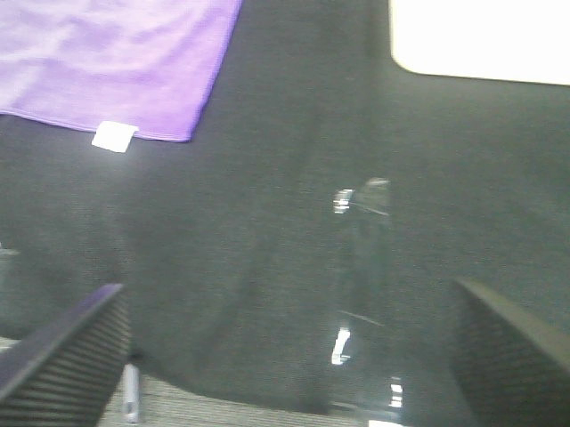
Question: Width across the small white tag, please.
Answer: about 0.035 m

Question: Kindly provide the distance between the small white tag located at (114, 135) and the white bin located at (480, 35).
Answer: about 0.411 m

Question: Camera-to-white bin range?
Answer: about 0.509 m

